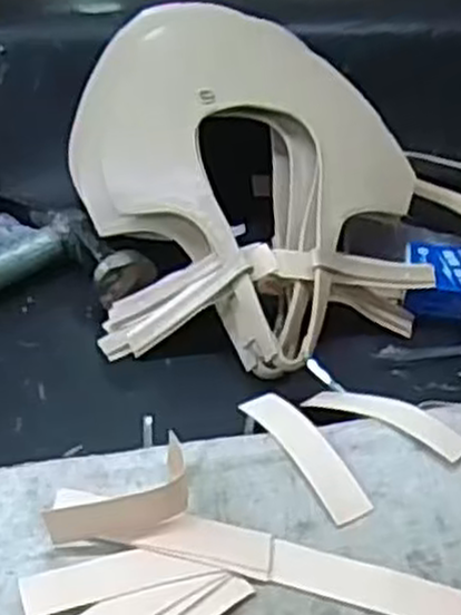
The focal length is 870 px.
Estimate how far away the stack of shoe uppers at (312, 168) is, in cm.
50.2
